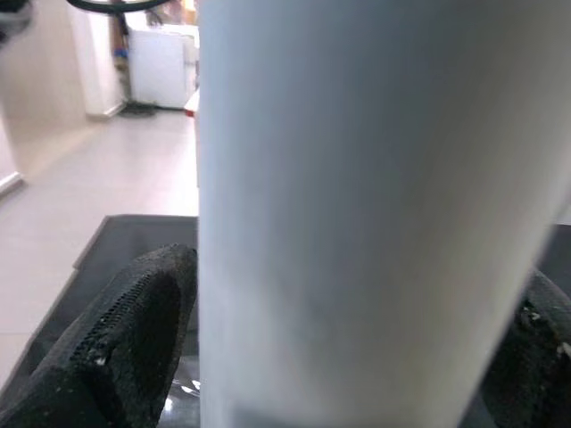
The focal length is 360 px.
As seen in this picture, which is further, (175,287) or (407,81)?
(175,287)

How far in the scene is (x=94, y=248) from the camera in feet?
1.225

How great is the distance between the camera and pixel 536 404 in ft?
0.209

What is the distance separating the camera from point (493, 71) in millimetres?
39

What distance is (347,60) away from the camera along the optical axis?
0.131 feet

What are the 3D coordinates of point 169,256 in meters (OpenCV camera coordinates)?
(-0.027, 0.010, 0.083)

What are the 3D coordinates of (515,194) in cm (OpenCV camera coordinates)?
(2.9, -0.2, 4.6)

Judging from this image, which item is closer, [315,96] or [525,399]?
[315,96]

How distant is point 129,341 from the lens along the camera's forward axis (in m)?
0.063

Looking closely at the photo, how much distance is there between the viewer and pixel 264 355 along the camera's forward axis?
0.198 ft

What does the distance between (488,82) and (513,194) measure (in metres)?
0.015

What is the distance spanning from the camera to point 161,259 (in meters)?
0.079

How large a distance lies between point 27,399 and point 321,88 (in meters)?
0.061

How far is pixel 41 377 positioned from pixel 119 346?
0.037 feet

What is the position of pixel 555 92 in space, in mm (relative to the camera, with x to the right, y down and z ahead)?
(31, -14, 42)

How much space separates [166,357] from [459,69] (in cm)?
7.3

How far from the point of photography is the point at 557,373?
60mm

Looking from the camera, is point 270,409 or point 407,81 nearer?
point 407,81

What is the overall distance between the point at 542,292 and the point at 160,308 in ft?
0.238

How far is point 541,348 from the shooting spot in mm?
62

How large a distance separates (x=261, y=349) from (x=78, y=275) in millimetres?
341
